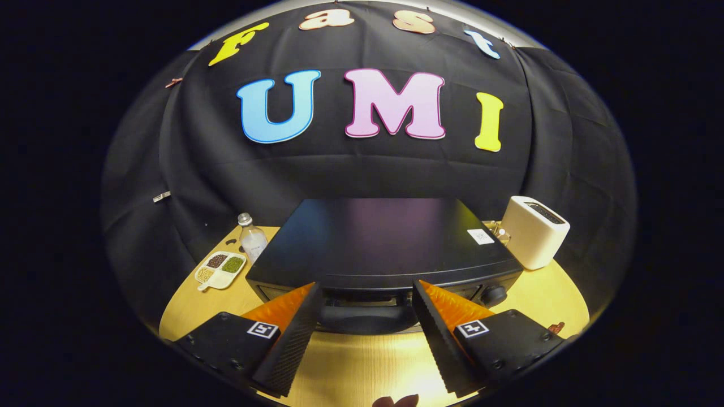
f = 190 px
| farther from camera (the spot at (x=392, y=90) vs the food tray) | the spot at (x=392, y=90) |
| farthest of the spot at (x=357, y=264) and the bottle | the bottle |
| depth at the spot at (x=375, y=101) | 0.521m |
